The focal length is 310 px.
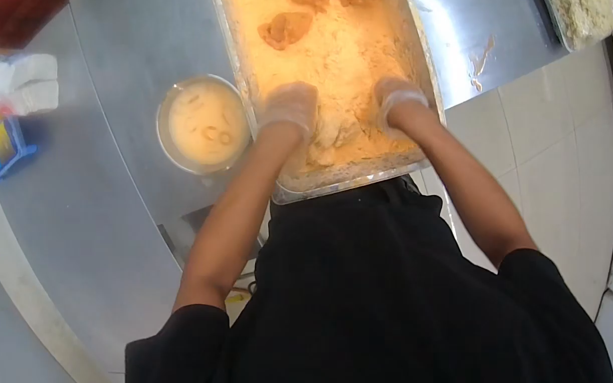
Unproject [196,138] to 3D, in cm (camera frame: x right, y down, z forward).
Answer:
(-22.2, -10.6, 59.0)

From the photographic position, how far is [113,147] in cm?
64.6

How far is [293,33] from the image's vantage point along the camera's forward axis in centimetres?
53.4

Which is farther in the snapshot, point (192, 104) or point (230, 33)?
point (192, 104)

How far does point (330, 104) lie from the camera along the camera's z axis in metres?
0.546

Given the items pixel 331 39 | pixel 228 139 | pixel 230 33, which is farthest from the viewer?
pixel 228 139

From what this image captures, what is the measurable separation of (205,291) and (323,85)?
41.1 cm

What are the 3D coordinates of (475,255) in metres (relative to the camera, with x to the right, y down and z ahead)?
(0.251, 0.099, 0.400)

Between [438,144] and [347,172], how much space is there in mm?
194

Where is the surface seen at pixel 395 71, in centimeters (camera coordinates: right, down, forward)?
(18.3, -23.5, 56.7)

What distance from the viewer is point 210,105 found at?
22.61 inches

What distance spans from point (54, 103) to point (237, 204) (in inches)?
26.22

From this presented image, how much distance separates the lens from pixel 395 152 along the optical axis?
1.855 feet

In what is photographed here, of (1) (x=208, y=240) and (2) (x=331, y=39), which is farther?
(2) (x=331, y=39)

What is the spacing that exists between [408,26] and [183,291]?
53.8 cm

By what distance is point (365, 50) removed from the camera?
56.4cm

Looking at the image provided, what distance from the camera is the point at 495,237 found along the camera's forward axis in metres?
0.372

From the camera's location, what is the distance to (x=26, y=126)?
63.5 centimetres

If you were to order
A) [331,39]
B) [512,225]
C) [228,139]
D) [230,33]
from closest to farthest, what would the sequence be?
[512,225]
[230,33]
[331,39]
[228,139]

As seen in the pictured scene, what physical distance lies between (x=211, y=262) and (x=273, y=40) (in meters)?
0.424

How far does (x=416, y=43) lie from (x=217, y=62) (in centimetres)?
41.6

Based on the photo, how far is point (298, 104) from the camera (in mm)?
438

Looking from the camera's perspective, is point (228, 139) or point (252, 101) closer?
point (252, 101)
